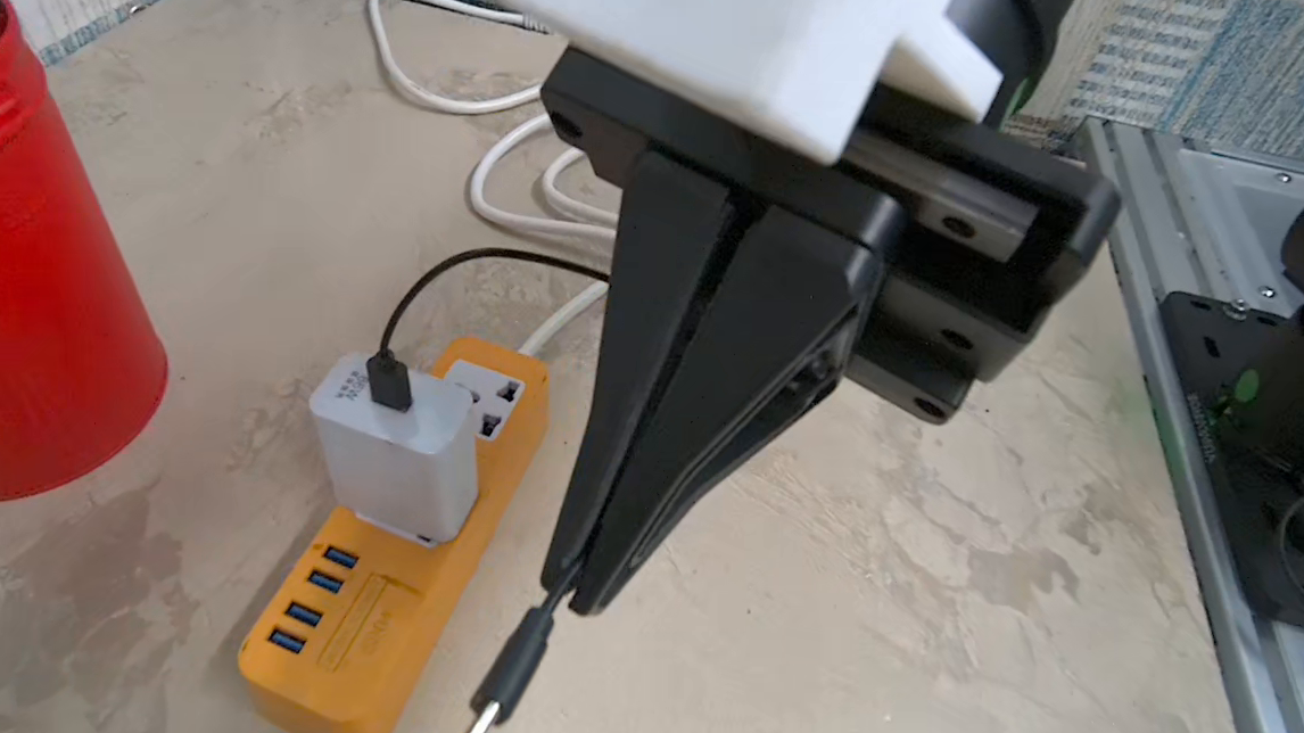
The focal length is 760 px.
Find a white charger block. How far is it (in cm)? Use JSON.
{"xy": [402, 459], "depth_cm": 24.9}
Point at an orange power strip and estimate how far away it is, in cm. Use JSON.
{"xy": [348, 629], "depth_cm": 25.3}
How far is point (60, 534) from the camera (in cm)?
29.9
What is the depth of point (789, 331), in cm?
13.0
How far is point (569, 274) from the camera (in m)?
0.423
